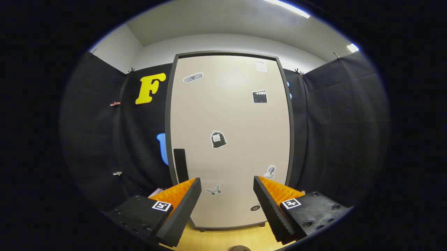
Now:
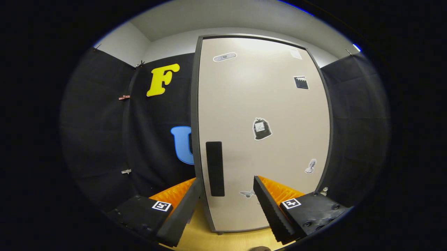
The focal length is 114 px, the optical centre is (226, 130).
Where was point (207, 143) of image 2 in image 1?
[174, 149]
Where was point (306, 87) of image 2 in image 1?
[264, 101]
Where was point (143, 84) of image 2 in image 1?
[132, 91]
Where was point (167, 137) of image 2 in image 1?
[153, 142]
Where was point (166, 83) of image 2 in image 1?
[153, 92]
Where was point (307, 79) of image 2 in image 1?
[267, 92]
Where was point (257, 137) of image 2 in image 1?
[214, 146]
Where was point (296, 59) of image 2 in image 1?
[260, 73]
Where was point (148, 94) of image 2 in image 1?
[136, 102]
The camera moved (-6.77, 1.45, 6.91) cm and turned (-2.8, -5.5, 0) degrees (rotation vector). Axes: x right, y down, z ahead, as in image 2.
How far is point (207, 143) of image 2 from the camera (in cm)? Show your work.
In image 1: (174, 149)
Lens distortion: too large to triangulate
Depth by eye ≈ 24.0 cm
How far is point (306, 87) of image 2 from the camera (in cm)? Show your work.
In image 1: (264, 101)
Lens distortion: too large to triangulate
Depth by eye ≈ 23.4 cm
